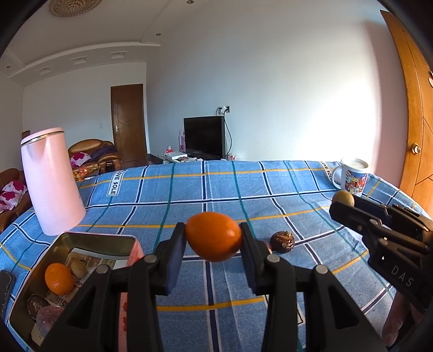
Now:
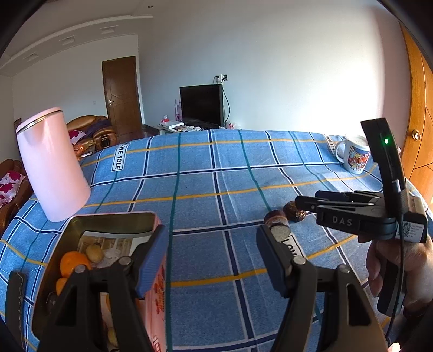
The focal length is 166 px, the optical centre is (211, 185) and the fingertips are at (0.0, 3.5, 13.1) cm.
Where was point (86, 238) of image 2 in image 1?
[74, 255]
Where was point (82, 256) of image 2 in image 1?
[66, 269]
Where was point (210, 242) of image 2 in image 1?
[188, 271]
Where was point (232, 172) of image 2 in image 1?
[222, 203]
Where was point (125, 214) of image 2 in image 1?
[112, 236]
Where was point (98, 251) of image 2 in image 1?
[81, 267]
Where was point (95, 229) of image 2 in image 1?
[83, 247]
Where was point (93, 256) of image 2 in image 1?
[75, 270]
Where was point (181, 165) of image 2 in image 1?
[173, 195]
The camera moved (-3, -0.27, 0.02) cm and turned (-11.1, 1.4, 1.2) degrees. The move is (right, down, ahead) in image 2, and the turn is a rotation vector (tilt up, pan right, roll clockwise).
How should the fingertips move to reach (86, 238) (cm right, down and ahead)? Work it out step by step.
In image 1: (74, 255)
Lens distortion: too large to triangulate
Depth ~ 19.6 cm
Right of the camera ~ -19.7 cm
Down from the camera ~ 8.5 cm
Offset = (right, down, depth) - fingertips = (-19.7, 8.5, 19.6) - (0.0, 3.5, 13.1) = (-19.7, 5.0, 6.5) cm
Between the fingers? no
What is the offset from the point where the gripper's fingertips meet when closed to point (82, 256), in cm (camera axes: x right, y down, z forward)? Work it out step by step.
In image 1: (66, 269)
Lens distortion: too large to triangulate
Depth ~ 14.5 cm
Right of the camera ~ -16.2 cm
Down from the camera ~ 9.0 cm
Offset = (right, down, depth) - fingertips = (-16.2, 9.0, 14.5) - (0.0, 3.5, 13.1) = (-16.2, 5.5, 1.4) cm
Between the fingers? no
